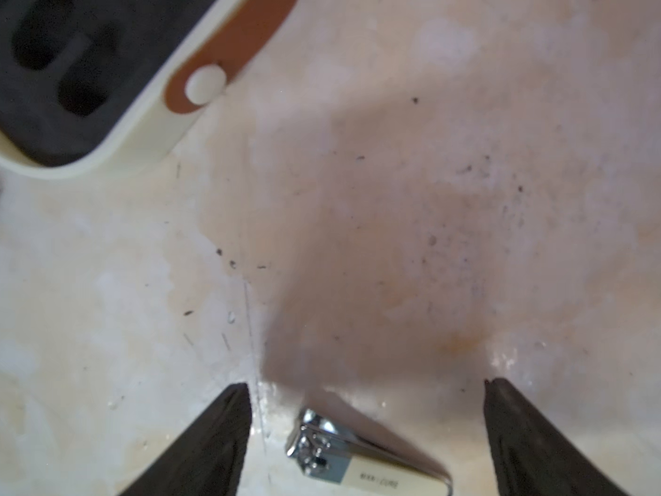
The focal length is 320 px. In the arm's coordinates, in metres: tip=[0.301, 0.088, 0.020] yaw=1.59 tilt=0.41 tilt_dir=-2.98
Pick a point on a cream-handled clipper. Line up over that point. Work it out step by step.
Cream-handled clipper: pixel (369, 460)
Where the gripper would land: (363, 390)
Error right in the picture ≈ 0.003 m
Error up in the picture ≈ -0.018 m
Picture right, in the arm's axes = (cos(yaw), sin(yaw)) = (cos(1.59), sin(1.59)) = (-0.019, 1.000)
Picture up, in the arm's axes = (-sin(yaw), cos(yaw)) = (-1.000, -0.019)
Move = error right · picture right + error up · picture up = 0.003 · (-0.019, 1.000) + (-0.018) · (-1.000, -0.019) = (0.018, 0.003) m
New position = tip + move = (0.301, 0.088) + (0.018, 0.003) = (0.319, 0.091) m
Length of the move = √(0.018² + 0.003²) = 0.018 m
Lined up before moving (within 0.02 m)? 0.018 < 0.02, so yes
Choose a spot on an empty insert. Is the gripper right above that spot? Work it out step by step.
Empty insert: pixel (32, 50)
Where the gripper would land: (363, 390)
Error right in the picture ≈ -0.088 m
Error up in the picture ≈ 0.097 m
Picture right, in the arm's axes = (cos(yaw), sin(yaw)) = (cos(1.59), sin(1.59)) = (-0.019, 1.000)
Picture up, in the arm's axes = (-sin(yaw), cos(yaw)) = (-1.000, -0.019)
Move = error right · picture right + error up · picture up = -0.088 · (-0.019, 1.000) + 0.097 · (-1.000, -0.019) = (-0.095, -0.090) m
New position = tip + move = (0.301, 0.088) + (-0.095, -0.090) = (0.206, -0.002) m
Length of the move = √((-0.095)² + (-0.090)²) = 0.131 m
Lined up (within 0.02 m)? 0.131 ≥ 0.02, so no
